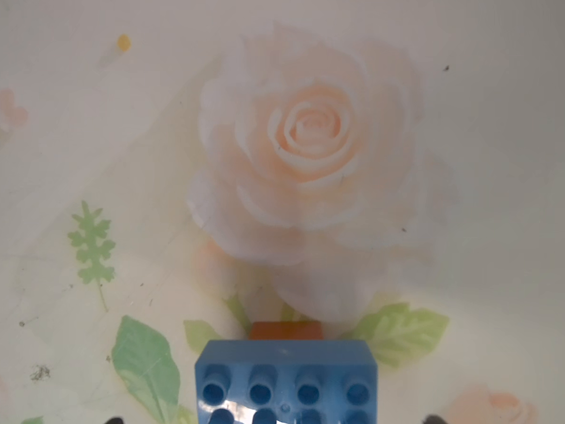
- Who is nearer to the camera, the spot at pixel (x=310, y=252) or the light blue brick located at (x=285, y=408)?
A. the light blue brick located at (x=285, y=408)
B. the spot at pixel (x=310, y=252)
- A. the light blue brick located at (x=285, y=408)
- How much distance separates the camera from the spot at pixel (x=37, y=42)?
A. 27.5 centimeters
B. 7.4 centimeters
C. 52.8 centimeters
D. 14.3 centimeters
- D. 14.3 centimeters
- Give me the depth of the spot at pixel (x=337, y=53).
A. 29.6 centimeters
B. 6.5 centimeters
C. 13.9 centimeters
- C. 13.9 centimeters
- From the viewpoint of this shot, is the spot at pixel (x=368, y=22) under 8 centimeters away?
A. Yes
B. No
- B. No
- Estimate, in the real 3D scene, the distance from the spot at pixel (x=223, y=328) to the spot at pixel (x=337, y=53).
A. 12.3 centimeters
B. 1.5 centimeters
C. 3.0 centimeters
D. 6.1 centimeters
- A. 12.3 centimeters
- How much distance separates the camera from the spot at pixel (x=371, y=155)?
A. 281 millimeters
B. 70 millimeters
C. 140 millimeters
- C. 140 millimeters
